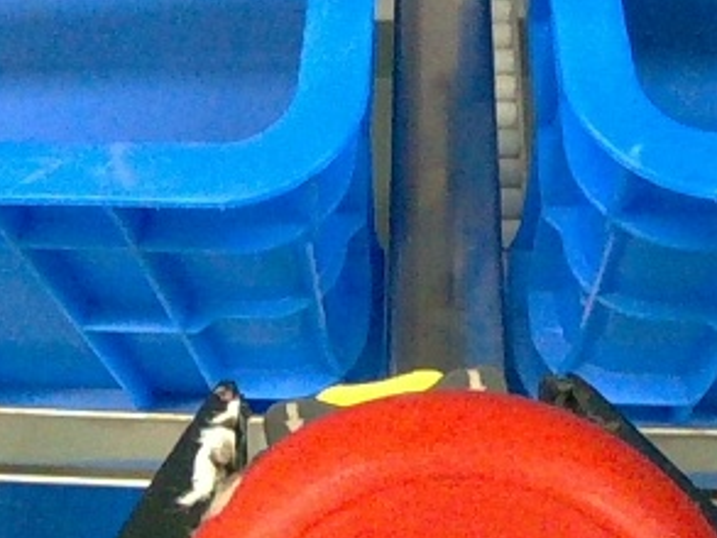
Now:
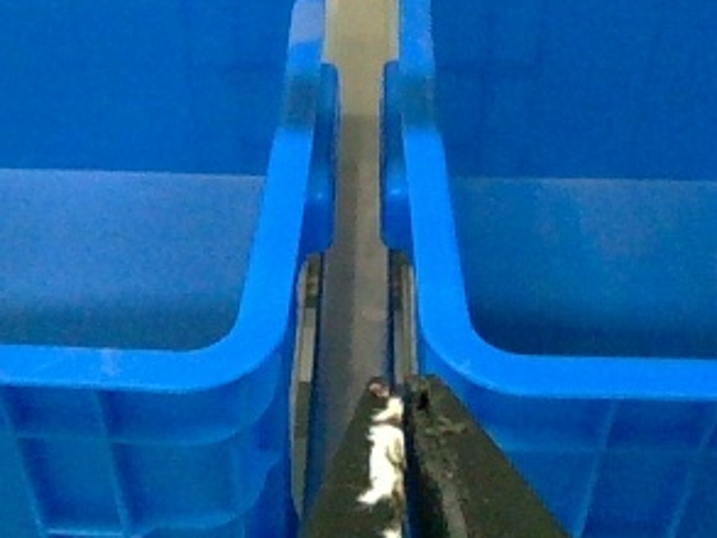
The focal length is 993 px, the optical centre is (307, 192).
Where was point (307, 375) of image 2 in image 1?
[387, 85]
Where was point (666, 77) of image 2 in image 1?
out of view
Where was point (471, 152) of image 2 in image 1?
out of view
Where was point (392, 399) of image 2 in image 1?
on the gripper
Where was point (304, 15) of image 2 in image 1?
out of view
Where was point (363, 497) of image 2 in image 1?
on the gripper
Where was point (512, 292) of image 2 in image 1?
out of view
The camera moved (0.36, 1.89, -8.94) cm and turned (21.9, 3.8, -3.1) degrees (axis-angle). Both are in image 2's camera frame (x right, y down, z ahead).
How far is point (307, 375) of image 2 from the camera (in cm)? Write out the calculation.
Match in image 1: (387, 85)
Lens distortion: small
With the camera's turn undone = (387, 85) rotated by (-21.9, -3.8, 3.1) degrees = (317, 475)
Parallax in y = 475 - 375 = 100 px
Pixels from centre = 475 - 192 = 283 px
Depth = (focal length × move down - pixels from centre × move ahead) / parallax = (993 × 1.89 - 283 × (-8.94)) / 100 = (1876.77 - (-2530.02)) / 100 = 4406.79 / 100 = 44.1 cm
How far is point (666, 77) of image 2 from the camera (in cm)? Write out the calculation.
Match in image 1: out of view, so can't triangulate
Depth ≈ 55.6 cm
